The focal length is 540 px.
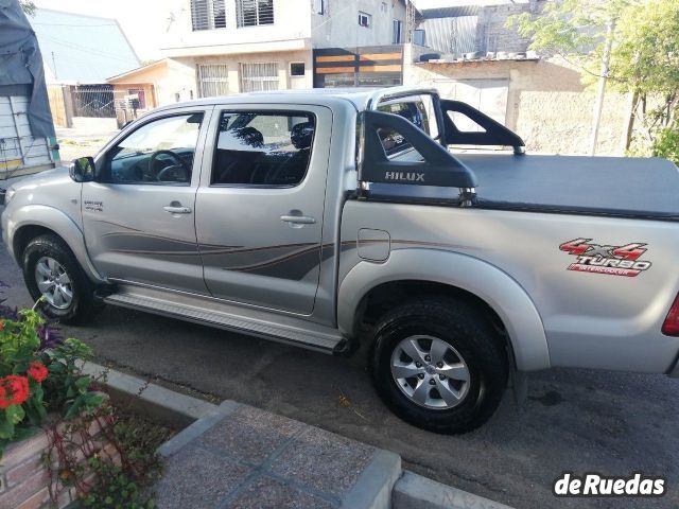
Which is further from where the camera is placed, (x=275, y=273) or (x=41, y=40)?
(x=41, y=40)

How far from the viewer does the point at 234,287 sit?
12.0 feet

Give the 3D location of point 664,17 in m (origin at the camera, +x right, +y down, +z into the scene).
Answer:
(5.60, -4.08, 9.32)

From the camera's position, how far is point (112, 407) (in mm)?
2586

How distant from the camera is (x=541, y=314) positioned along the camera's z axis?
2.71 meters

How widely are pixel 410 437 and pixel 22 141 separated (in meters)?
8.34

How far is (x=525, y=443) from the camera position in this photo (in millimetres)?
3068

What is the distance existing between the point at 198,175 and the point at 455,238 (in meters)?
1.82

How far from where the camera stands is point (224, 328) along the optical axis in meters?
3.67

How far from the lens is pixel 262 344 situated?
4.28 meters

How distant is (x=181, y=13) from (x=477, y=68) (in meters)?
12.2

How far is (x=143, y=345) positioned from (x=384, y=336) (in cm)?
217

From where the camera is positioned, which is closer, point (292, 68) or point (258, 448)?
point (258, 448)

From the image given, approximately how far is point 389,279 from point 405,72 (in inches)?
670

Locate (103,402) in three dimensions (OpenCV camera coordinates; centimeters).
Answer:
(-104, 65, 238)

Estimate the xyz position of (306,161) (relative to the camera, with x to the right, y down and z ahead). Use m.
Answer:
(-0.20, -0.57, 3.30)

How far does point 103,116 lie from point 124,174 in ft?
92.3

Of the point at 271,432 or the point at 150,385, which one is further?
the point at 150,385

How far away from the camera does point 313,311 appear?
339 centimetres

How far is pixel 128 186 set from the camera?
12.9 ft

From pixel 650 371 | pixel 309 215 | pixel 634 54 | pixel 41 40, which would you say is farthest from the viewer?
pixel 41 40

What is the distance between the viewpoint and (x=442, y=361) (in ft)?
9.86

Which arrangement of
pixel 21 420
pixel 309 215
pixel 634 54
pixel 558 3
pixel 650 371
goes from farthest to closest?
pixel 558 3
pixel 634 54
pixel 309 215
pixel 650 371
pixel 21 420
